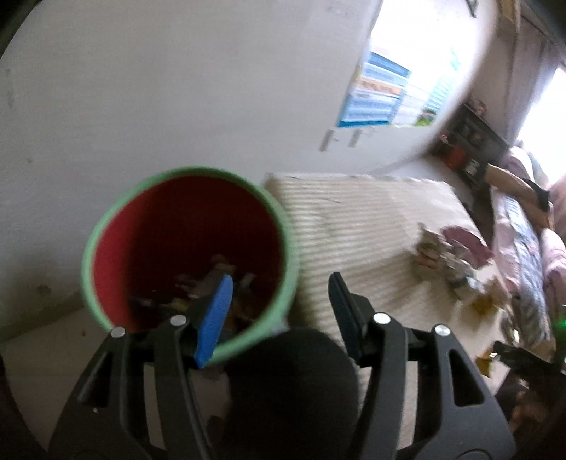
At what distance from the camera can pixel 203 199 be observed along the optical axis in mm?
303

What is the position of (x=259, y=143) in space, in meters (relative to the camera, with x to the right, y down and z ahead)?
(-0.055, -0.200, 0.517)

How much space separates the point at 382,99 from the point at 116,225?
874 mm

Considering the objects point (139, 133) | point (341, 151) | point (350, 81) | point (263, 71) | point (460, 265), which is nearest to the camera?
point (460, 265)

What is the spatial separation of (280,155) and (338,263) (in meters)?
0.420

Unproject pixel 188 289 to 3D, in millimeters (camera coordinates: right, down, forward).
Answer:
(-161, 115, 340)

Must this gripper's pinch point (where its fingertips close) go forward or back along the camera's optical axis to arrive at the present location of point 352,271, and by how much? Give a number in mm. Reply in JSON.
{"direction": "forward", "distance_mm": 133}

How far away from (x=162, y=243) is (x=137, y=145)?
0.622 feet

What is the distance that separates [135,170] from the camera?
0.351m

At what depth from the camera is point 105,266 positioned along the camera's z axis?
0.199m

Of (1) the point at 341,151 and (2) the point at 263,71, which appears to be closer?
(2) the point at 263,71

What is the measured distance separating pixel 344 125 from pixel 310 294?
61.9 cm

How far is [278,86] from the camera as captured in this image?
1.340 feet

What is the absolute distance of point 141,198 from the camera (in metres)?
0.251

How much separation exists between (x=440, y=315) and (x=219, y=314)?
1.072 feet

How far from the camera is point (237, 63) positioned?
31.4cm

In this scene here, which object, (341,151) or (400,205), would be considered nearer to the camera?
(400,205)

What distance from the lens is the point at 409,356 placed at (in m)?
0.062

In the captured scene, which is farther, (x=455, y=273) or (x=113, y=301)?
(x=455, y=273)

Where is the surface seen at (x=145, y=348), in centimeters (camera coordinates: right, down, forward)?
(-5.4, 4.9, 6.3)

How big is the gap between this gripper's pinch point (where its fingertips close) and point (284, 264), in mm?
89

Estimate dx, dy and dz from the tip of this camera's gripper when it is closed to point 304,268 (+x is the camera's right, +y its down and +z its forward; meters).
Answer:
(0.027, 0.018, 0.122)

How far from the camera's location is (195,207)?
1.024ft

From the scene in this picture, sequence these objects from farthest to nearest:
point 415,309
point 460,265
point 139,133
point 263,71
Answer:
point 263,71 → point 139,133 → point 460,265 → point 415,309

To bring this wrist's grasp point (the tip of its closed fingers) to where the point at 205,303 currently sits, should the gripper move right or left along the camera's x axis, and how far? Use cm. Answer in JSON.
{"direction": "left", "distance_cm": 3.7}

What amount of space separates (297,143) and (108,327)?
60.7cm

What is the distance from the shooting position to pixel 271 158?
58.6 centimetres
